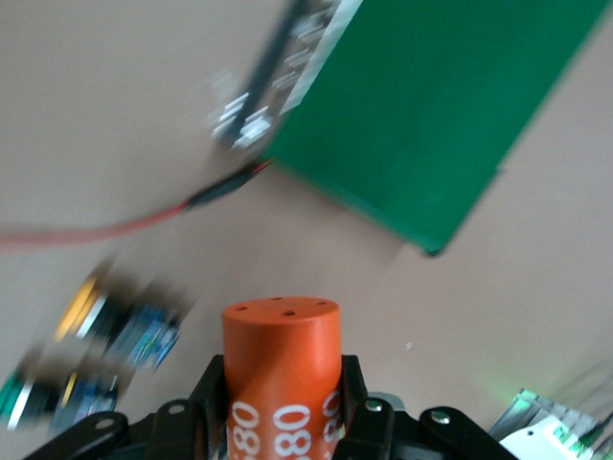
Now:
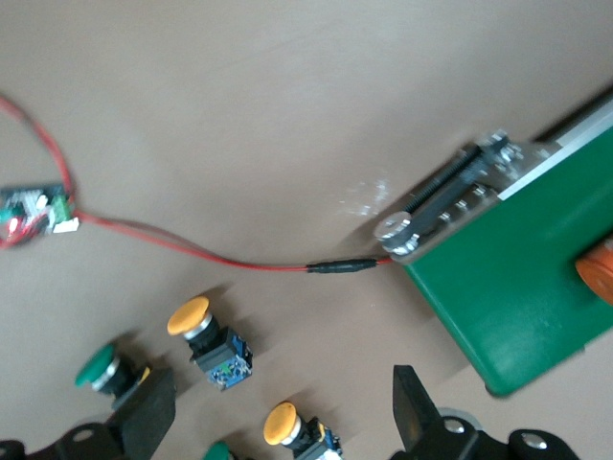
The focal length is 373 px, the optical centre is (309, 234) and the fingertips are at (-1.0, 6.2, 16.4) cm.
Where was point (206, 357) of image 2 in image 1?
[119, 342]
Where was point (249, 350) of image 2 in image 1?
[175, 312]
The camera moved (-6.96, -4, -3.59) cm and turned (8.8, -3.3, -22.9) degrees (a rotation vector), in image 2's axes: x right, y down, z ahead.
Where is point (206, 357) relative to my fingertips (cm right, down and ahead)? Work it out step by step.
In image 1: (119, 342)
Lens distortion: small
Without the rotation = (119, 342) rotated by (-8.8, 3.3, 22.9) degrees = (100, 320)
Shift in x = 100 − 206 = -106 px
Pixels from centre = 100 − 309 = -209 px
Depth = (focal length × move right − pixels from centre × move ahead) ÷ shift = (373 × (-6.96) − (-209) × (-3.59)) ÷ (-106) = (-2596.08 − 750.31) ÷ (-106) = -3346.39 ÷ (-106) = 31.6 cm
Right of the camera ≈ -8.8 cm
Down from the camera ≈ 10.6 cm
Offset = (right, down, depth) − fingertips = (-8.8, 10.6, 31.6) − (-1.0, 6.2, 16.4) = (-7.8, 4.4, 15.2) cm
Would the fingertips close on that exact spot? no
